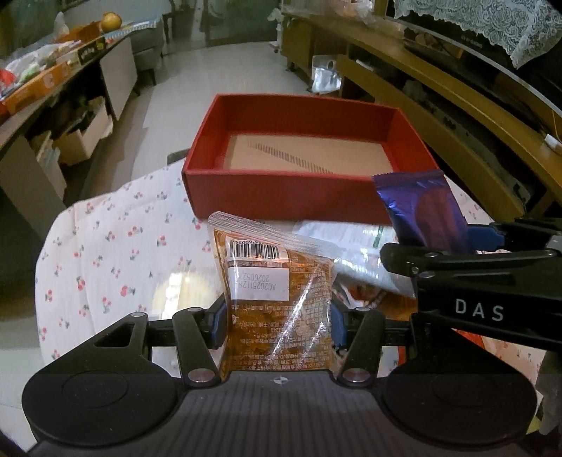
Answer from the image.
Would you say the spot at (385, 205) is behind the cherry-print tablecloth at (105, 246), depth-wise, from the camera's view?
nope
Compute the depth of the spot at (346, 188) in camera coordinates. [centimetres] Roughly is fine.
It's 25 centimetres away.
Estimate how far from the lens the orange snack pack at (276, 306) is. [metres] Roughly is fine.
I'd say 0.13 metres.
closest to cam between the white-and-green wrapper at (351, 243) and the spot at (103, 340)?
The spot at (103, 340) is closer to the camera.
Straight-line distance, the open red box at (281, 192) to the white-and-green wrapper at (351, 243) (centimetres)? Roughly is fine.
Just about 8 centimetres.
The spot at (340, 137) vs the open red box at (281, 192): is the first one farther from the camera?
yep
